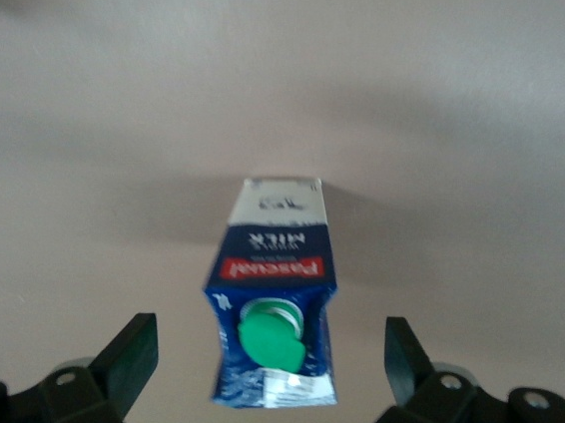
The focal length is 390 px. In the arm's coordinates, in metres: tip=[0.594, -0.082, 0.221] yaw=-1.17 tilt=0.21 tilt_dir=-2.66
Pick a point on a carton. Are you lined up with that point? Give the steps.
Carton: at (275, 296)
Spot straight below the gripper: (275, 280)
Offset right in the picture ≈ -0.001 m
Offset up in the picture ≈ -0.004 m
Picture right, in the arm's axes = (cos(yaw), sin(yaw)) = (cos(-1.17), sin(-1.17)) = (0.390, -0.921)
Picture up, in the arm's axes = (-sin(yaw), cos(yaw)) = (0.921, 0.390)
Move = offset right × picture right + offset up × picture up = -0.001 × (0.390, -0.921) + (-0.004) × (0.921, 0.390) = (-0.004, -0.001) m
Goal = tip + move = (0.594, -0.082) + (-0.004, -0.001) = (0.590, -0.083) m
Distance to move = √((-0.004)² + (-0.001)²) = 0.004 m
Lined up (within 0.02 m)? 0.004 < 0.02, so yes
